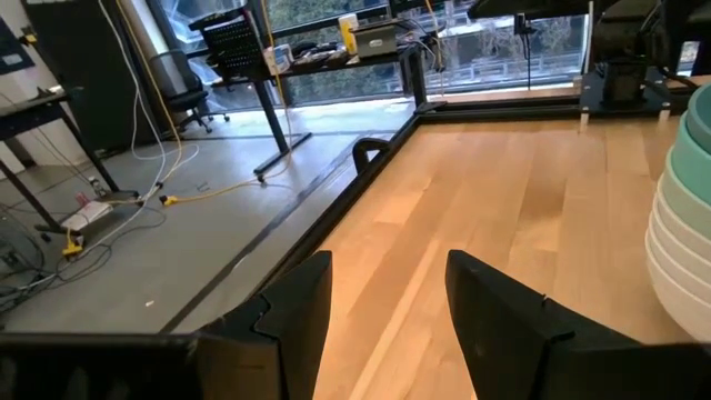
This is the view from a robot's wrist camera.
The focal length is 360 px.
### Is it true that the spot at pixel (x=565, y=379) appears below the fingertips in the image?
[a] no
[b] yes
[b] yes

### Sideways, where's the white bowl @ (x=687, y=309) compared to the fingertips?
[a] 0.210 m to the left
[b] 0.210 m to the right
[b] 0.210 m to the right

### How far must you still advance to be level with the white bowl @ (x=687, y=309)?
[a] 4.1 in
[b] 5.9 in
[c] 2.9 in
[a] 4.1 in

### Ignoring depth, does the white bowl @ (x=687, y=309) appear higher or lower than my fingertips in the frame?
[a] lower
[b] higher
[a] lower

